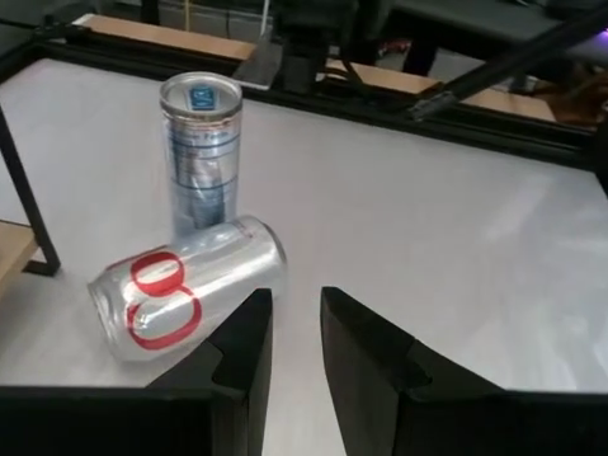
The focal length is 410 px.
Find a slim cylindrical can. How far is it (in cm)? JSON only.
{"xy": [168, 292], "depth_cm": 24.1}
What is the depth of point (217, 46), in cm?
63.5
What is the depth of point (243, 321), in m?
0.082
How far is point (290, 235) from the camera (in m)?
0.371
